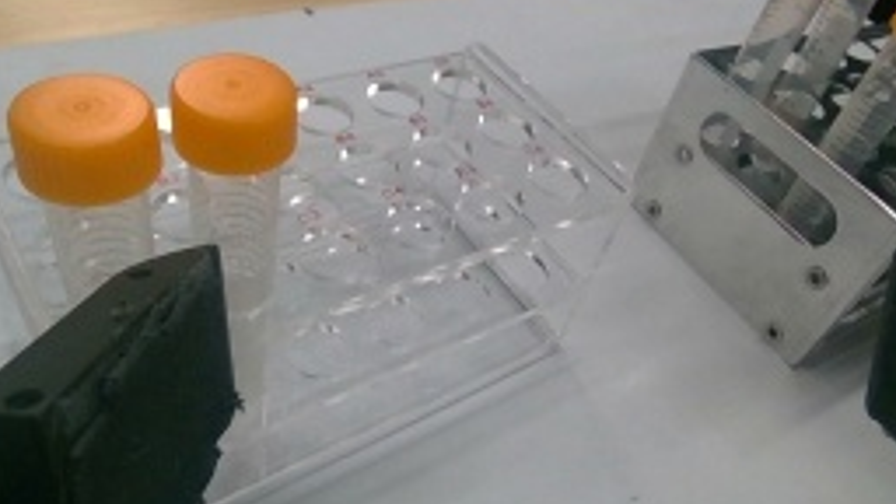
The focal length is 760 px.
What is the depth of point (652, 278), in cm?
30.3
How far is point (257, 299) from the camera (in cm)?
15.7
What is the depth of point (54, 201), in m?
0.11
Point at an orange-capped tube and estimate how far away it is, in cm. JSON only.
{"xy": [82, 124], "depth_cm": 11.2}
